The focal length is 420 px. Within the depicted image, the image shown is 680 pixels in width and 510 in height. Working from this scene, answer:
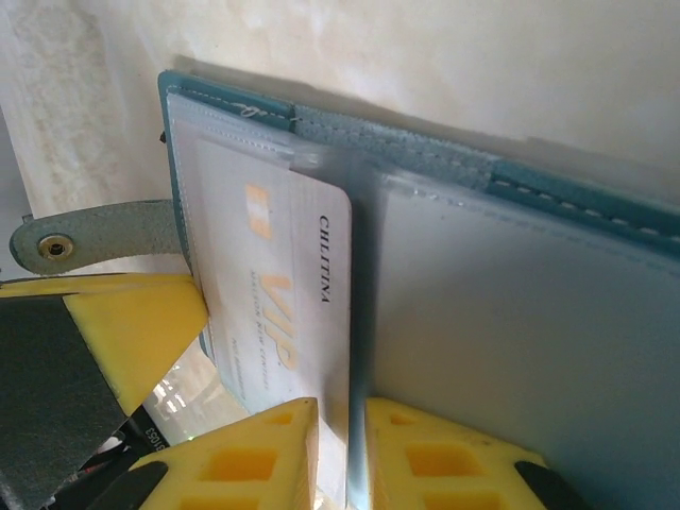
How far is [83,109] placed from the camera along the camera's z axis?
0.188 meters

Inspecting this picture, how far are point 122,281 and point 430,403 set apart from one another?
0.348 ft

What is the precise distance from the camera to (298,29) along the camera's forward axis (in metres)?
0.081

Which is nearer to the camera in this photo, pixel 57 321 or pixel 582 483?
pixel 582 483

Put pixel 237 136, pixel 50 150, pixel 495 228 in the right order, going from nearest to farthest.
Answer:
pixel 495 228 → pixel 237 136 → pixel 50 150

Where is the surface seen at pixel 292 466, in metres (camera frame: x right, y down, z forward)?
(-0.007, 0.032, 0.064)

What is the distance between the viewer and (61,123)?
0.223 metres

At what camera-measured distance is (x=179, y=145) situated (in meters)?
0.111

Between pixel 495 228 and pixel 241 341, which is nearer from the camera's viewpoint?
pixel 495 228

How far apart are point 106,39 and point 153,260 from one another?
8.7cm

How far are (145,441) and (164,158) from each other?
24.0 centimetres

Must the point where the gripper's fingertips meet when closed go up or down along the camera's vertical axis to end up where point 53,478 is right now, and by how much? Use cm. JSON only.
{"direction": "down", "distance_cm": 2.0}

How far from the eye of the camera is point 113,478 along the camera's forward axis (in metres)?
0.277

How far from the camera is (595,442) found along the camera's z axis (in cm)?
6.1

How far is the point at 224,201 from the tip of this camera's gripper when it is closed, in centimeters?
5.9

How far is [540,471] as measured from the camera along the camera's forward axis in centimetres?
6.1

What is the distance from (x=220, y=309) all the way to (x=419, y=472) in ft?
0.259

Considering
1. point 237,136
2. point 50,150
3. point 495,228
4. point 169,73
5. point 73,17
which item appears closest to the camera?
point 495,228

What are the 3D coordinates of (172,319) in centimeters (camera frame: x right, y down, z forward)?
(-5.0, 1.8, 12.4)

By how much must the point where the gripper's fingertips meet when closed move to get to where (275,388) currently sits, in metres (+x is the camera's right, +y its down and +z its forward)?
(-0.019, 0.001, 0.026)

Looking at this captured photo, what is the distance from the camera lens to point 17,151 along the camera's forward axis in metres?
0.338

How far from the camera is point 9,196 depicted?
16.55 inches

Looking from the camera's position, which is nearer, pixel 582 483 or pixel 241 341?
pixel 582 483

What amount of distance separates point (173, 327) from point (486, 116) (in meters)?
0.103

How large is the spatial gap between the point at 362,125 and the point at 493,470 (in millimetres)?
61

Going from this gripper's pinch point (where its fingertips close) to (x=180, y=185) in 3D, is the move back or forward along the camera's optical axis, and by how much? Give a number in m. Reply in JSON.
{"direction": "forward", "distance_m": 0.028}

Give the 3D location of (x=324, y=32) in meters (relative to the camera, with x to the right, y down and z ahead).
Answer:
(-0.003, -0.042, 0.077)
